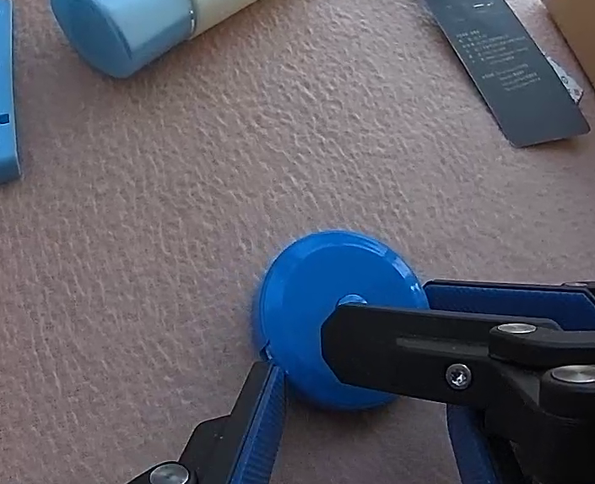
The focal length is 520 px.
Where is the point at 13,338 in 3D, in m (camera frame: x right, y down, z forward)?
(-0.070, 0.023, 0.113)

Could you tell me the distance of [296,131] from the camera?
6.37 inches

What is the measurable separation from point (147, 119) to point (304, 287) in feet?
0.235

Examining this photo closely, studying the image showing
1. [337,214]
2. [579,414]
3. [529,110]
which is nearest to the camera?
[579,414]

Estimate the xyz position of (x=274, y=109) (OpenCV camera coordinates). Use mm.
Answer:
(-8, -42, 163)

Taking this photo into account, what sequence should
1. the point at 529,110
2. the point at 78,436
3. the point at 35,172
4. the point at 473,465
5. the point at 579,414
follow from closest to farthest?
the point at 579,414
the point at 473,465
the point at 78,436
the point at 35,172
the point at 529,110

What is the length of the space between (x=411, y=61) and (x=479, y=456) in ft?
0.528

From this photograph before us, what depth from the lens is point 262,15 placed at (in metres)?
0.179

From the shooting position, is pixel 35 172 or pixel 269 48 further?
pixel 269 48

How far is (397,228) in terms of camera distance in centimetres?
15.8

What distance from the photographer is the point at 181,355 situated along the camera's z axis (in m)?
0.125

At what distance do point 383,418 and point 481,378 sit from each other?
0.228 feet

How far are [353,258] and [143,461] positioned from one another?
2.75 inches

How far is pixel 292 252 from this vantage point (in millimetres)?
123

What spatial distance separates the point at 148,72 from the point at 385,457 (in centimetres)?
13.3

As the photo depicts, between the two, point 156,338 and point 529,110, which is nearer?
point 156,338

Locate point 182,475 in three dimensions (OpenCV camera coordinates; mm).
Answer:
(-17, 33, 69)

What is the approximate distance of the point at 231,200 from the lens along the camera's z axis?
14.6 cm

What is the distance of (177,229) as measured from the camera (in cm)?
13.8

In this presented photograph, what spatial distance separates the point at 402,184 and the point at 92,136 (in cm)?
9.8

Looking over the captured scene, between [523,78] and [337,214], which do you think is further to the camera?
[523,78]

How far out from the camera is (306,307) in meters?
0.118

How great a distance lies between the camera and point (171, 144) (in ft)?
0.483
